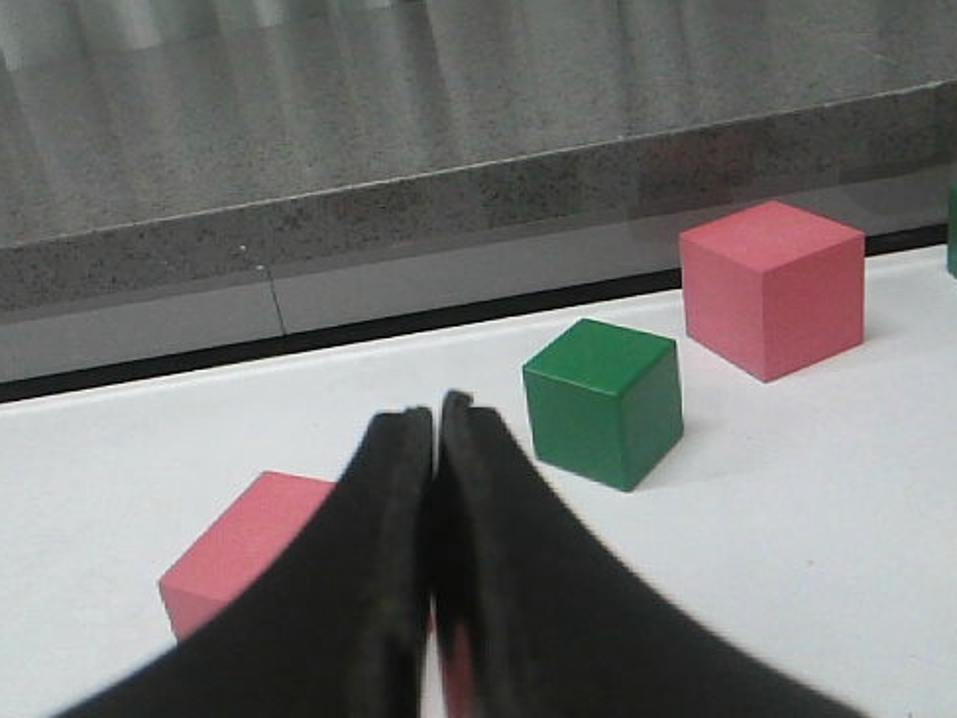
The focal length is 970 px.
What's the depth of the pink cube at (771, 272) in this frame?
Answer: 43.6 cm.
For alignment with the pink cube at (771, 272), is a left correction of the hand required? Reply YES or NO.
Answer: NO.
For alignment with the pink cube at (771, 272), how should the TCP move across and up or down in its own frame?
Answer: Right by 15.6 cm; down by 8.9 cm.
